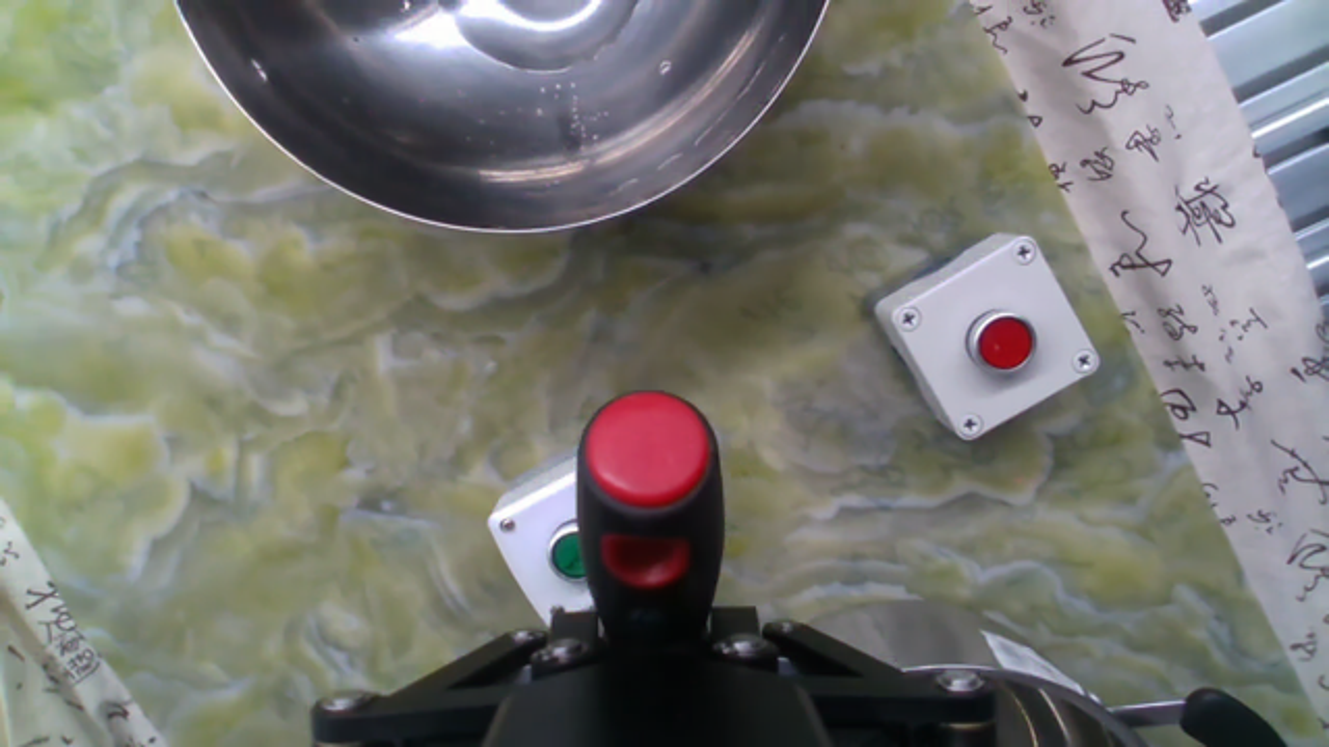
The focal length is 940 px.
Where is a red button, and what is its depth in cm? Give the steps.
Position in the image: (1004, 335)
Edges: (977, 343), (1033, 343)
Span in the image = 1033 - 977 = 56 px
Actual span ≈ 2.5 cm
Distance from the camera = focal length × actual span / span in the image = 940 × 2.5 / 56 = 42.0 cm
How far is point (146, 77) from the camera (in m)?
0.508
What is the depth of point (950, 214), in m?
0.513
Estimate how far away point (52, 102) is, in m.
0.510
